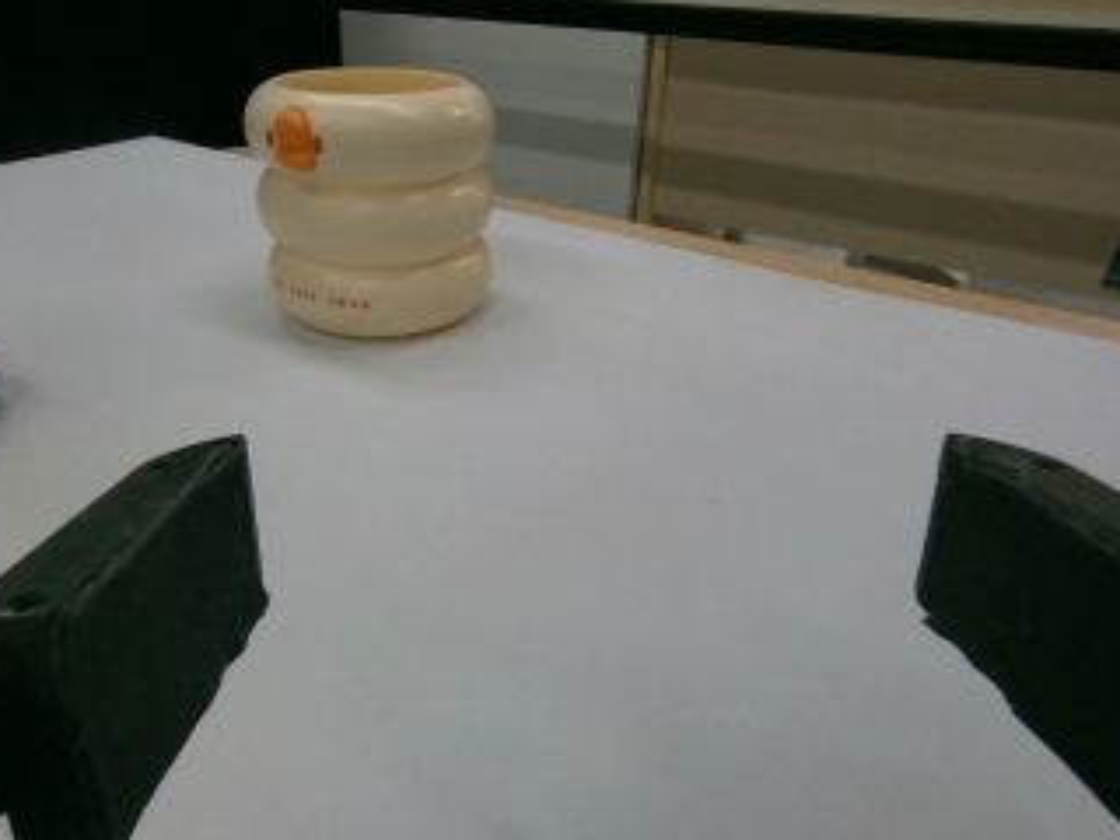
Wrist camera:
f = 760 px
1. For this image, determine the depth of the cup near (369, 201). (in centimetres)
Its depth is about 29.5 centimetres.
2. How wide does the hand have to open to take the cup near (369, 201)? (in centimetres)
9.7 centimetres or so.
